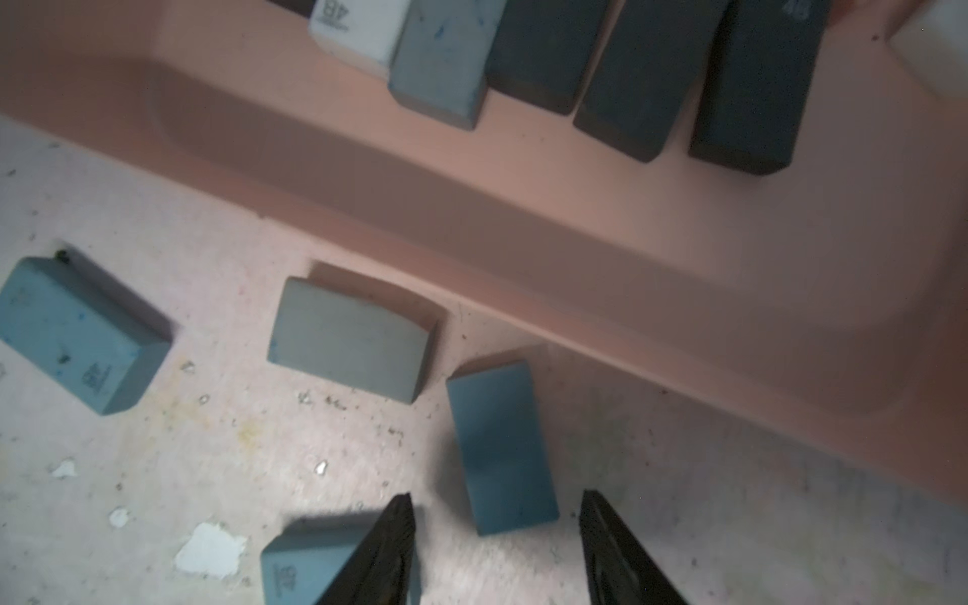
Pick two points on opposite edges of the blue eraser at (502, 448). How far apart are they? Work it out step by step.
Physical size ≈ 2.5 cm
Edges: (461, 457), (543, 440)
Size in the image = √((543 − 461)² + (457 − 440)²) = 84 px
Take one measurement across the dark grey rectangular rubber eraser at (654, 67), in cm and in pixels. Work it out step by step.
Physical size ≈ 2.5 cm
Edges: (606, 46), (691, 83)
Size in the image = √((691 − 606)² + (83 − 46)²) = 93 px
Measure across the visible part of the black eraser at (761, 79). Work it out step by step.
Physical size ≈ 2.6 cm
Edges: (709, 66), (808, 91)
Size in the image = √((808 − 709)² + (91 − 66)²) = 102 px
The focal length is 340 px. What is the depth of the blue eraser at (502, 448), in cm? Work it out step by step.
Distance from the camera = focal length × physical size ÷ size in the image = 340 × 2.5 ÷ 84 = 10.1 cm
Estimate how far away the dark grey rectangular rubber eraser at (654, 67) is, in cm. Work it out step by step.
Distance from the camera = focal length × physical size ÷ size in the image = 340 × 2.5 ÷ 93 = 9.1 cm
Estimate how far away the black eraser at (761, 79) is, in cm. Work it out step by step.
Distance from the camera = focal length × physical size ÷ size in the image = 340 × 2.6 ÷ 102 = 8.7 cm
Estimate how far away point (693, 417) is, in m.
0.107
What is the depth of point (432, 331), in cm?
10.7
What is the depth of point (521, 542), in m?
0.109
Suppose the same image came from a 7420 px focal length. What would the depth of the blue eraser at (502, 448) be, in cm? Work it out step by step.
Distance from the camera = focal length × physical size ÷ size in the image = 7420 × 2.5 ÷ 84 = 220.8 cm
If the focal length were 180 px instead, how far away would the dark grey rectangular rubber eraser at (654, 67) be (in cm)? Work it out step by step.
Distance from the camera = focal length × physical size ÷ size in the image = 180 × 2.5 ÷ 93 = 4.8 cm
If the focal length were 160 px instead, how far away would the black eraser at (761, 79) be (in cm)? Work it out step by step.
Distance from the camera = focal length × physical size ÷ size in the image = 160 × 2.6 ÷ 102 = 4.1 cm
